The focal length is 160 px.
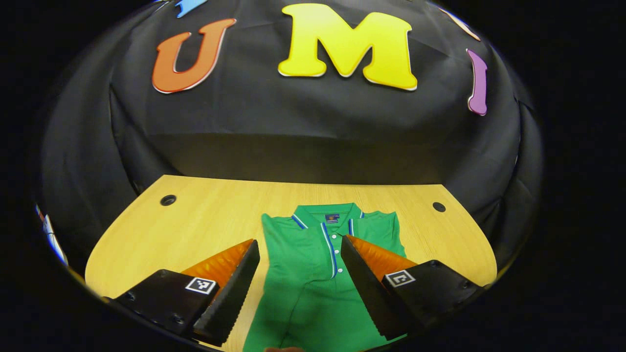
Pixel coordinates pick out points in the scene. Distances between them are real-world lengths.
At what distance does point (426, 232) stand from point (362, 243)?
0.997 feet

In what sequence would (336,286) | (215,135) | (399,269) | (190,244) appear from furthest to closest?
(215,135) → (190,244) → (336,286) → (399,269)

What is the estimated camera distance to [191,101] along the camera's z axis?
0.896 feet

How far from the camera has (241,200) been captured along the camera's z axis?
1.297ft

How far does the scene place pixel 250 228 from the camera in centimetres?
31.9

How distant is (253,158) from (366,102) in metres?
0.313

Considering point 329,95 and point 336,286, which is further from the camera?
point 329,95

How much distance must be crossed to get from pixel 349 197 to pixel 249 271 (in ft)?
1.167

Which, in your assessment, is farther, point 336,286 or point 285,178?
point 285,178

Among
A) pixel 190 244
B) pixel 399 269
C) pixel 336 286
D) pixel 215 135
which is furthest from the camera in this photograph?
pixel 215 135

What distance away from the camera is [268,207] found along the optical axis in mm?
381

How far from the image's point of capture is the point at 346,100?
0.951ft

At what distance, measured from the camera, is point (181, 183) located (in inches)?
16.99

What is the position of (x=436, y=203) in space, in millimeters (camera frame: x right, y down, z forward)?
(401, 91, 384)

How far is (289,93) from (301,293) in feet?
1.413

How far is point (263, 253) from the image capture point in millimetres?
265

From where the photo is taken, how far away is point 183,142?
1.118 feet

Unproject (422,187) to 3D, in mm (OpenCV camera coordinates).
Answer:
(379, 36, 441)

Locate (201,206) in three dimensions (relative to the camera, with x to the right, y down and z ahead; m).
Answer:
(-0.315, 0.090, 0.359)

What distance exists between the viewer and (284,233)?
309 millimetres

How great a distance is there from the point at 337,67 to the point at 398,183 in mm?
404

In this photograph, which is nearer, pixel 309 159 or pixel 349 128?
pixel 349 128

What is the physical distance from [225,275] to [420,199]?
20.02 inches
